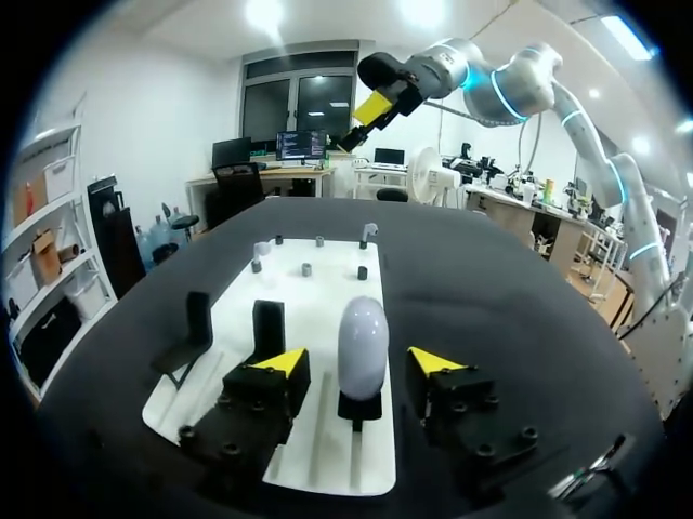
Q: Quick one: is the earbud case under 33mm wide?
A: yep
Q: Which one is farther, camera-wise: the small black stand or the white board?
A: white board
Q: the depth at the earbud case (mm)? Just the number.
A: 92
